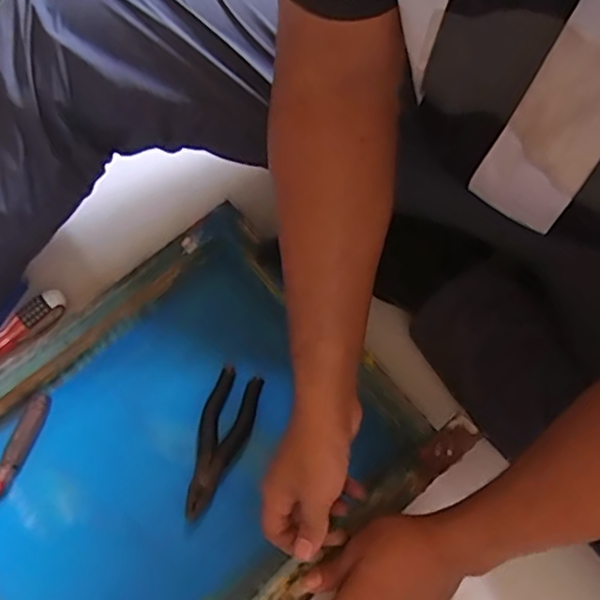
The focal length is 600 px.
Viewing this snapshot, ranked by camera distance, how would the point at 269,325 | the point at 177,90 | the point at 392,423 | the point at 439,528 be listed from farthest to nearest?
the point at 269,325 → the point at 392,423 → the point at 177,90 → the point at 439,528

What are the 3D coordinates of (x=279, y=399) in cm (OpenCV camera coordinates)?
(-2.0, 10.0, 60.5)

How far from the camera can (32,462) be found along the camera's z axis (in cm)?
58.4

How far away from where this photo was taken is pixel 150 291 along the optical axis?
626 millimetres

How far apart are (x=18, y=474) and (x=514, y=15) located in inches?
22.16

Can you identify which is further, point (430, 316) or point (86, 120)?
point (430, 316)

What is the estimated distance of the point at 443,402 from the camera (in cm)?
61.9

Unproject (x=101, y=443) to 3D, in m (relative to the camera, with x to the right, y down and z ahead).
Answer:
(-0.195, 0.142, 0.592)

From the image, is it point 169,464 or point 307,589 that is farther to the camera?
point 169,464

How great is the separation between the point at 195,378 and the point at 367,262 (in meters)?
0.24

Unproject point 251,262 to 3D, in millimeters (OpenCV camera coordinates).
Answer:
(-50, -40, 627)

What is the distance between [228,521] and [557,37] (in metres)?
0.48

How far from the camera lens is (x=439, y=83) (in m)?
0.38

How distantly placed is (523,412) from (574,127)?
0.892 ft

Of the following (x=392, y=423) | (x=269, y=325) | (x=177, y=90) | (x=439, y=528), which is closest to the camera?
(x=439, y=528)

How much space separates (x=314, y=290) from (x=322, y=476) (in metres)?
0.14

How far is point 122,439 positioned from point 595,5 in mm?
521

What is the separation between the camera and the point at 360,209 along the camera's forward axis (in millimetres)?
433

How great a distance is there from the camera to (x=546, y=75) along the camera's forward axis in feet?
1.17

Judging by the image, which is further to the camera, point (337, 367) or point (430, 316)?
point (430, 316)

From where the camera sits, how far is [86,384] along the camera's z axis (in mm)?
612

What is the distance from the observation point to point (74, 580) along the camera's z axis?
0.56 metres

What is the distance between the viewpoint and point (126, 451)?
0.59m
